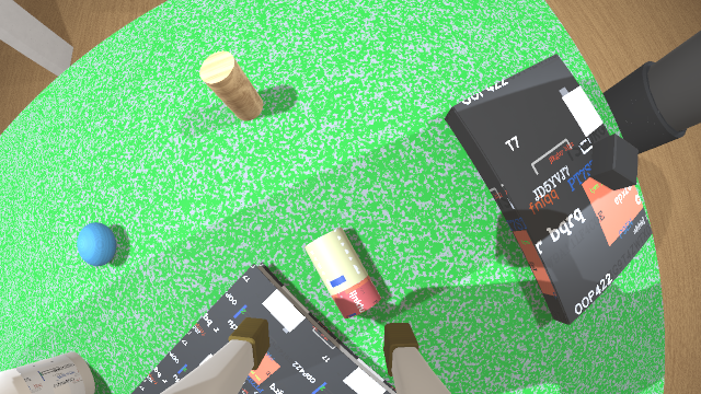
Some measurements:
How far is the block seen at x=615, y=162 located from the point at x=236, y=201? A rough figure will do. It's about 26 cm.
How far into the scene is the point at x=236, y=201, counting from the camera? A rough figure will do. Maybe 20 cm.
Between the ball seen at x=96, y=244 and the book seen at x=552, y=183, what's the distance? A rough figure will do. 33 cm or so.
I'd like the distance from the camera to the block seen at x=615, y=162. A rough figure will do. Around 15 cm.
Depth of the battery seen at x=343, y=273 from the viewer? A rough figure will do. Close to 17 cm.
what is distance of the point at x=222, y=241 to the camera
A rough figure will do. It's roughly 20 cm from the lens.
